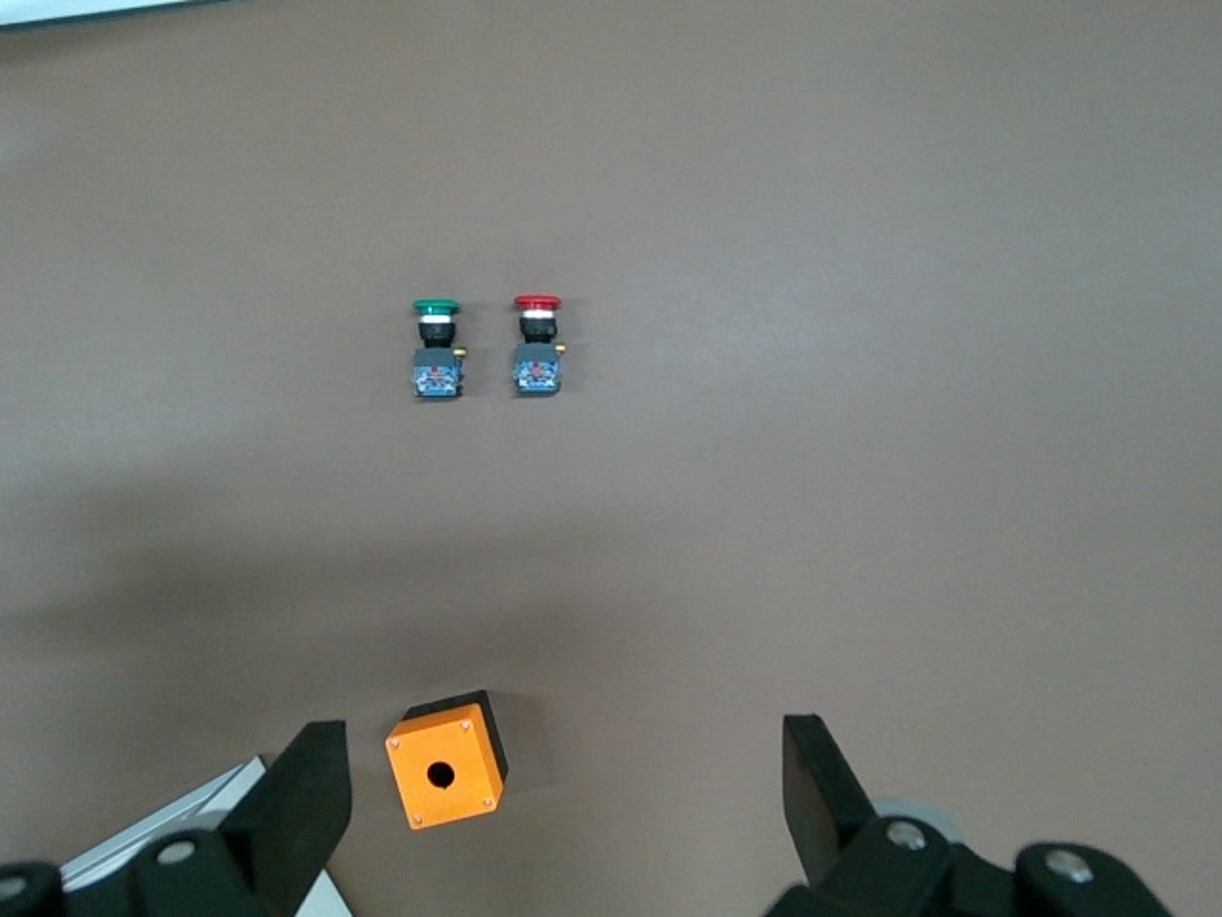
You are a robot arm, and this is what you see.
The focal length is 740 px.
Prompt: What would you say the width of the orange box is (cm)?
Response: 8.2 cm

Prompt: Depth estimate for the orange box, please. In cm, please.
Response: 58.2 cm

